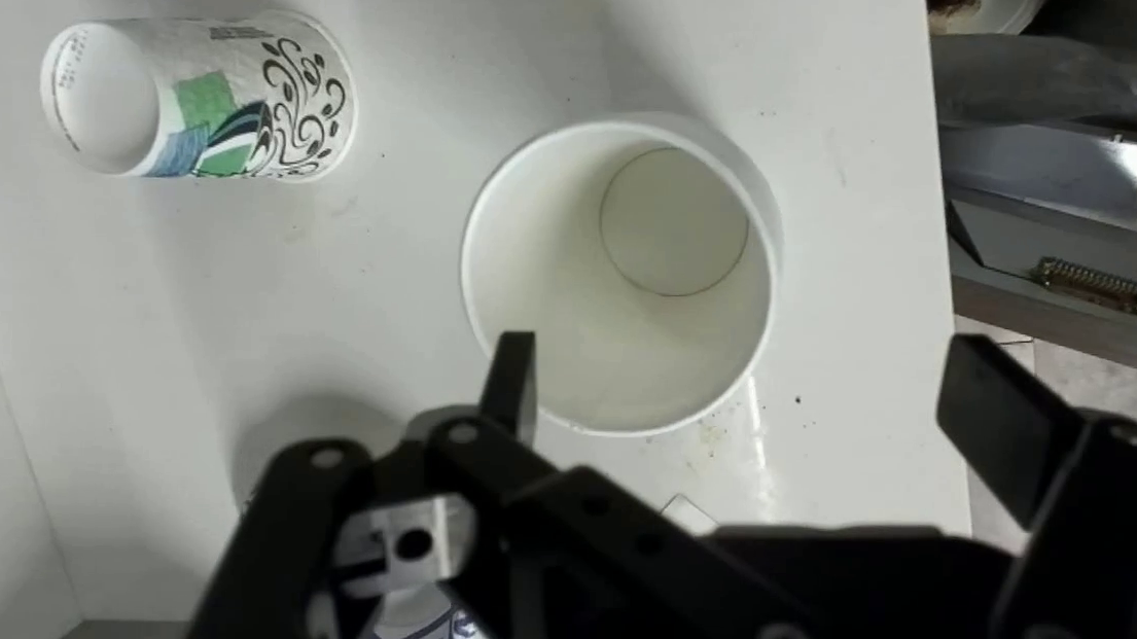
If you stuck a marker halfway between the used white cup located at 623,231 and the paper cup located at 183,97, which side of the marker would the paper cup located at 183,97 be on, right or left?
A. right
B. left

B

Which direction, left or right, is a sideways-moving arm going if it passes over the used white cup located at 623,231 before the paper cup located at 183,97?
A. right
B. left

B

